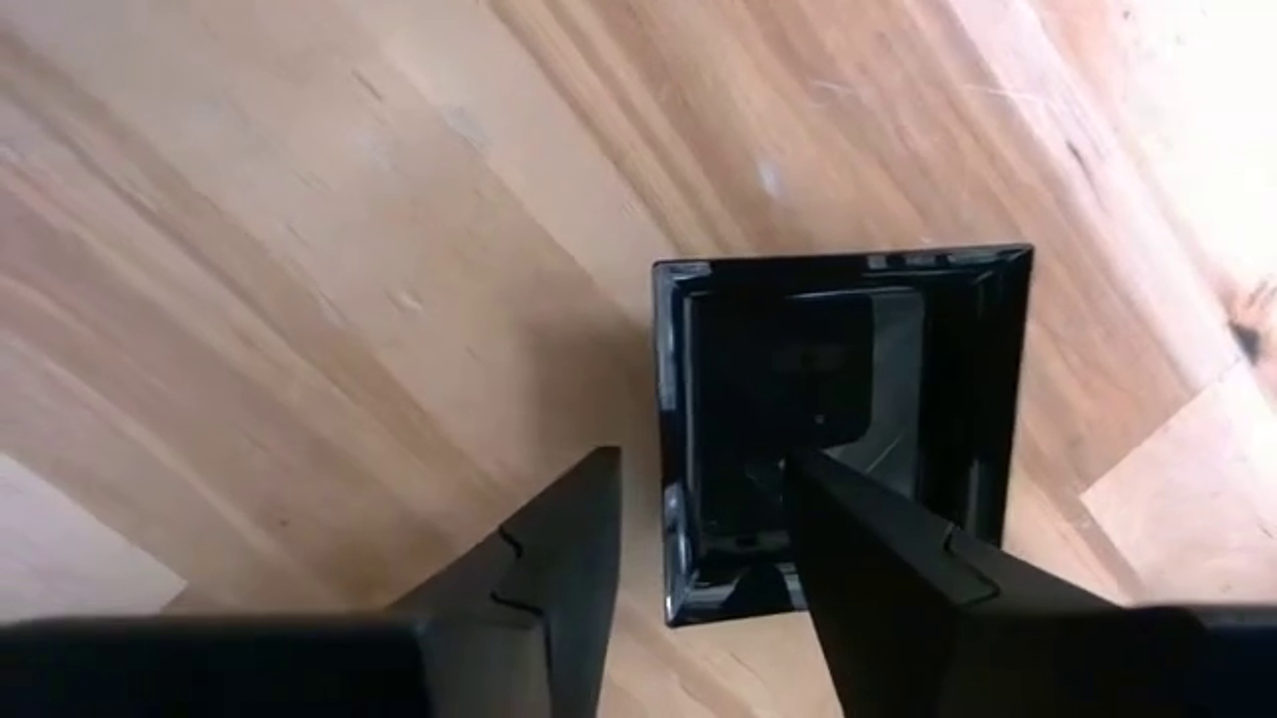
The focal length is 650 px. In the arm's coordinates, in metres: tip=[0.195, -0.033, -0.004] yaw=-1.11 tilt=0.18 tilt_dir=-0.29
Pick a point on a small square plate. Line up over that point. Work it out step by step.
Small square plate: pixel (849, 407)
Spot straight below the gripper: (708, 462)
Error right in the picture ~ 0.025 m
Error up in the picture ~ 0.009 m
Picture right, in the arm's axes = (cos(yaw), sin(yaw)) = (cos(-1.11), sin(-1.11)) = (0.445, -0.896)
Picture up, in the arm's axes = (-sin(yaw), cos(yaw)) = (0.896, 0.445)
Move = error right * picture right + error up * picture up = 0.025 * (0.445, -0.896) + 0.009 * (0.896, 0.445) = (0.019, -0.018) m
New position = tip + move = (0.195, -0.033) + (0.019, -0.018) = (0.214, -0.051) m
Distance to move = sqrt(0.019**2 + (-0.018)**2) = 0.026 m
Lined up before the move (within 0.02 m)? 0.026 >= 0.02, so no
